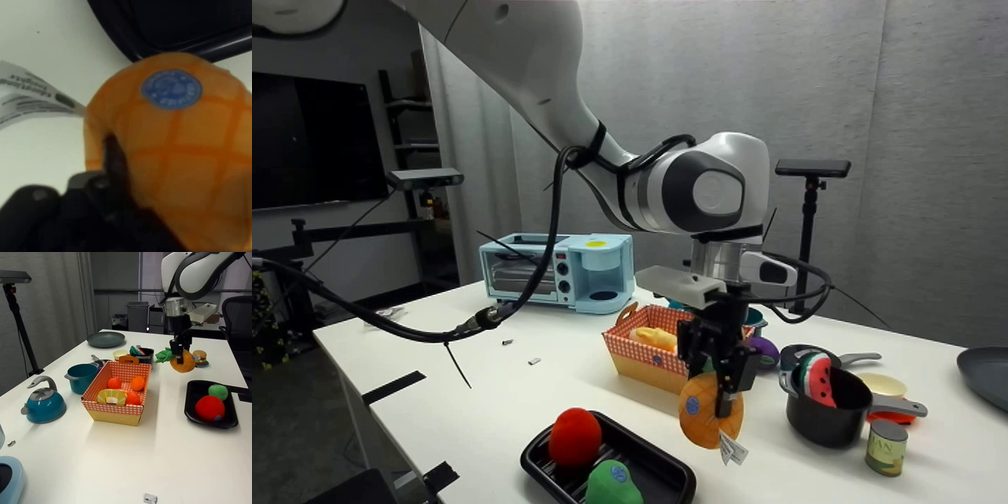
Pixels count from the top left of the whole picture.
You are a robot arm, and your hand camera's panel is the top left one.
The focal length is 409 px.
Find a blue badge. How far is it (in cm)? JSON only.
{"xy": [171, 89], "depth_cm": 15.2}
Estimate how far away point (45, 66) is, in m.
0.283
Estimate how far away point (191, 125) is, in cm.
14.2
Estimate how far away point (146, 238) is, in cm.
9.3
